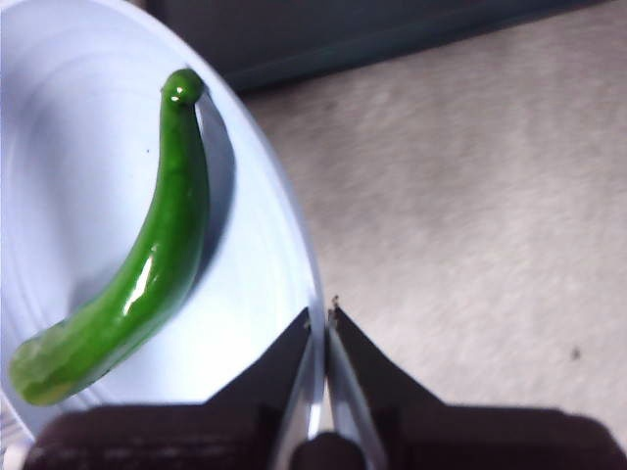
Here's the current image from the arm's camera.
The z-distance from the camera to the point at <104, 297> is 15.7 centimeters.
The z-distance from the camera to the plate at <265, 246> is 14.5 centimeters.
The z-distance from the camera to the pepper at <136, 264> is 15.0 centimeters.
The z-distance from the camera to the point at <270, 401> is 7.9 centimeters.
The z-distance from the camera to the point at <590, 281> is 18.6 centimeters.
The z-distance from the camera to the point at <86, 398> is 19.3 centimeters.
